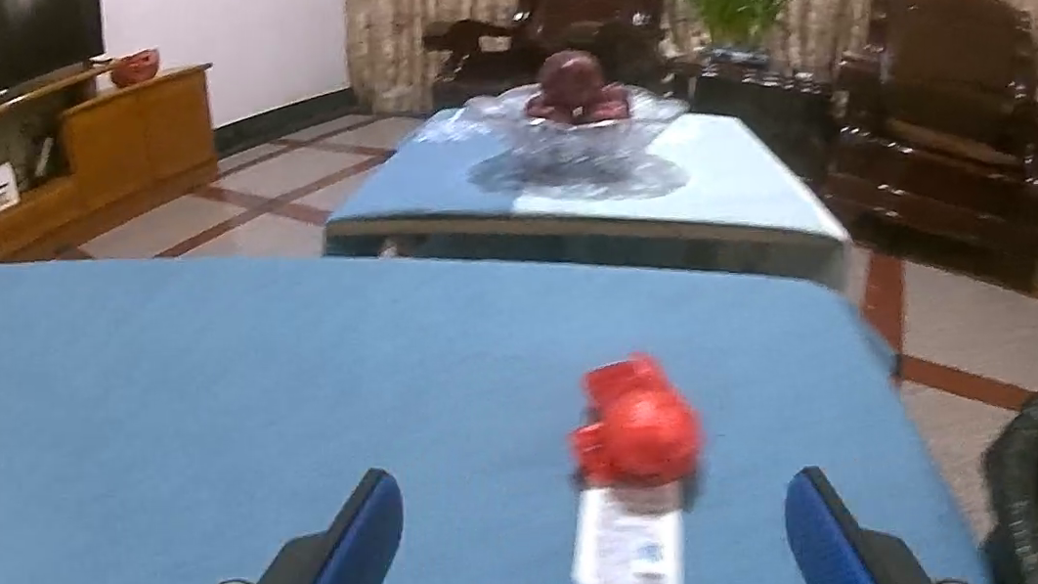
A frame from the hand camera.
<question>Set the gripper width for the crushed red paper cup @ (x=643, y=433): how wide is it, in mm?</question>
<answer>Looks like 52 mm.</answer>
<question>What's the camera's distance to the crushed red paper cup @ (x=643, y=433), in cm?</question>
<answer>28.1 cm.</answer>
